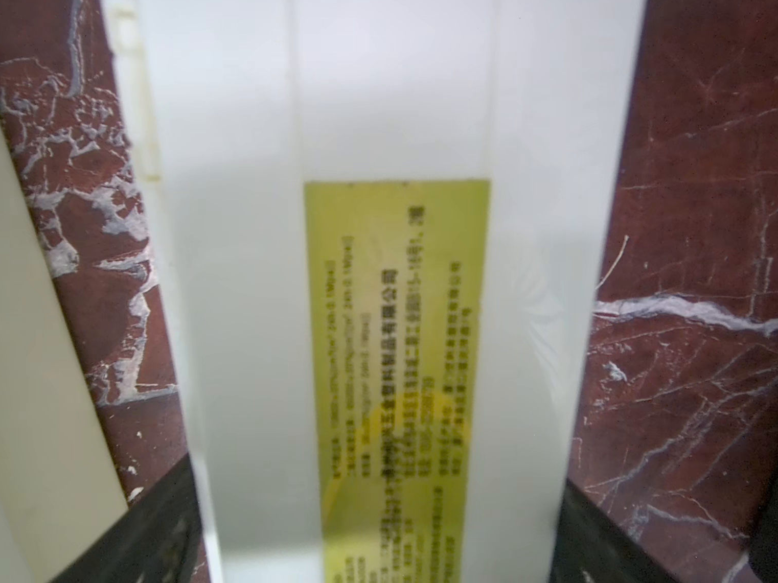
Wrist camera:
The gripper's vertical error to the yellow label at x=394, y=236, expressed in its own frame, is 0.067 metres up.
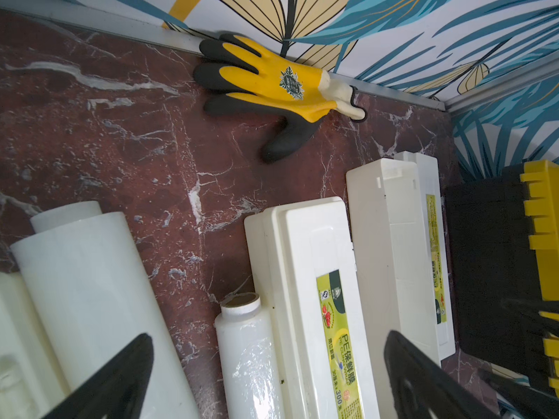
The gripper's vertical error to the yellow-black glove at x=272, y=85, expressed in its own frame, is 0.085 metres up.
